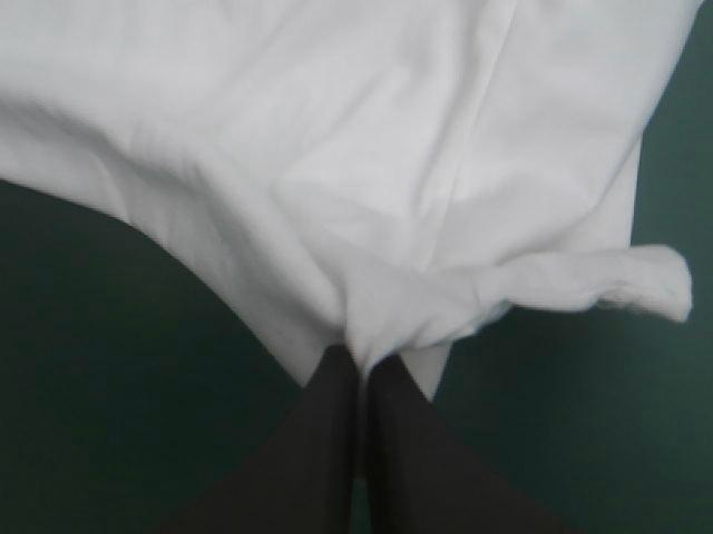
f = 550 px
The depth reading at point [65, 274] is 10.3 inches.
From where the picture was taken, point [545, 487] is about 8.0 inches away.
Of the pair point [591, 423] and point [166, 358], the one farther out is point [166, 358].
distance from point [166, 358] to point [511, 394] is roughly 5.8 inches
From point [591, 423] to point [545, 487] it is 1.2 inches.
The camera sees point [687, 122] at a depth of 7.5 inches.
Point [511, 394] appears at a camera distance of 8.1 inches.
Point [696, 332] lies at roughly 7.4 inches from the camera.
